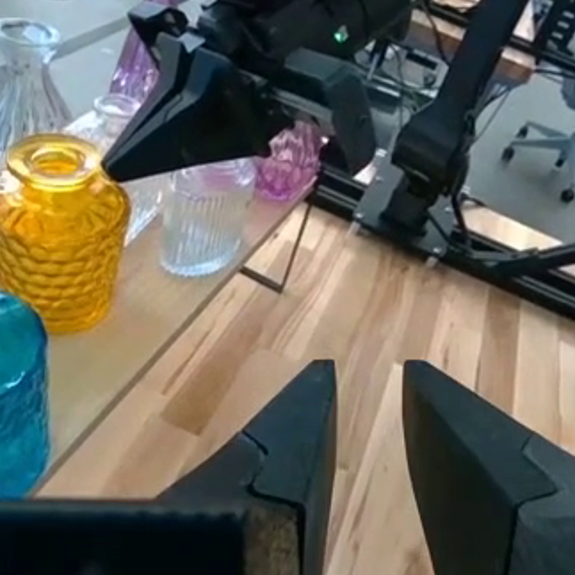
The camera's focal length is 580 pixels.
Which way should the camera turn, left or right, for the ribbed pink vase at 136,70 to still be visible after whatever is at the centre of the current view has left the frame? Left.
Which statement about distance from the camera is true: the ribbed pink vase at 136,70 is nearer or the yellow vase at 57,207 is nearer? The yellow vase is nearer.
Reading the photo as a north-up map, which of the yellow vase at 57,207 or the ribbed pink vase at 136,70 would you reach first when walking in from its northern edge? The ribbed pink vase.
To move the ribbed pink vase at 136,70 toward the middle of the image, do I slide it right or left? Right.
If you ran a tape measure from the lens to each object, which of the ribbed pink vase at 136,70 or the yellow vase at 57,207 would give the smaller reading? The yellow vase.
